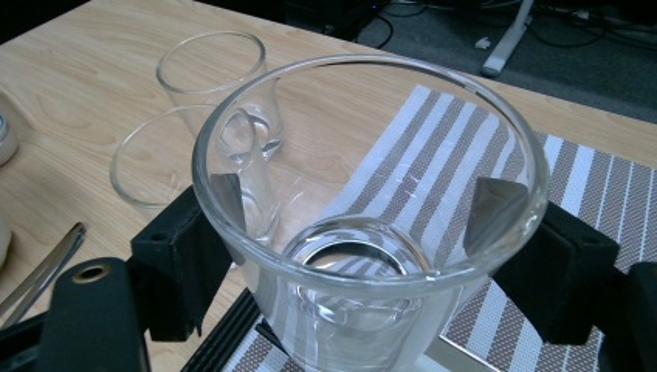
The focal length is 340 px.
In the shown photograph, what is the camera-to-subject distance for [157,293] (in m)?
0.07

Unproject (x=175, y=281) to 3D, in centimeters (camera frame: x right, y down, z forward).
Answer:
(-2.9, 1.8, 6.5)

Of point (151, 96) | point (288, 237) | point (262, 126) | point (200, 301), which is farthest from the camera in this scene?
point (151, 96)

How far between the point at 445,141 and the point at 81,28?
546mm

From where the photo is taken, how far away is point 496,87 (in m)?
0.32

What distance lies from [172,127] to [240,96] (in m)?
0.14

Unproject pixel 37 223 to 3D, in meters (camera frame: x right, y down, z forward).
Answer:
(-0.223, 0.029, 0.257)

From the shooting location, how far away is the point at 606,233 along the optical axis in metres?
0.22

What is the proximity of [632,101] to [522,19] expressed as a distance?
1.743ft

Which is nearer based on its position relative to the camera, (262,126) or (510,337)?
(262,126)

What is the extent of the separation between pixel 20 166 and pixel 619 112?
1.54 metres

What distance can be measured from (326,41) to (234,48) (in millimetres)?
162

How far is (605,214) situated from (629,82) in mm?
1426

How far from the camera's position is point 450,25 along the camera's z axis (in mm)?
1553

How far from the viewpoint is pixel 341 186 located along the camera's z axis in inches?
4.61

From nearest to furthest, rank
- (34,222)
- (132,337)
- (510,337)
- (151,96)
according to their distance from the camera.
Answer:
(132,337) < (510,337) < (34,222) < (151,96)

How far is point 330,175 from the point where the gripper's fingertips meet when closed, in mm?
13

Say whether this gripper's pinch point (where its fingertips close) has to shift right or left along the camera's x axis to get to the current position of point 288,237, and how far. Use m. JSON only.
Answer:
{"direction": "left", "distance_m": 0.023}

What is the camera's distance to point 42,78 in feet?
1.25

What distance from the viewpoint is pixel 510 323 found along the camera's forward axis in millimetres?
190

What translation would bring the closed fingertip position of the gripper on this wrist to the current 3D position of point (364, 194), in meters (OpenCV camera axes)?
(0.004, -0.004, 0.006)

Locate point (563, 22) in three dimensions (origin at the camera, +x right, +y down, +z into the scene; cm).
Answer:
(106.1, -73.6, 150.3)

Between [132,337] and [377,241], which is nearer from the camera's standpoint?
[132,337]

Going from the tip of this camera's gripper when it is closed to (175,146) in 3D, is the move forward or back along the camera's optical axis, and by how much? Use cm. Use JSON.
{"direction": "forward", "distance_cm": 9.8}

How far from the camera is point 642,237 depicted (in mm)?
215

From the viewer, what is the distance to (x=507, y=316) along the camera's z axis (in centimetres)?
19.2

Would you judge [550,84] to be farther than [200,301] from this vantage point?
Yes
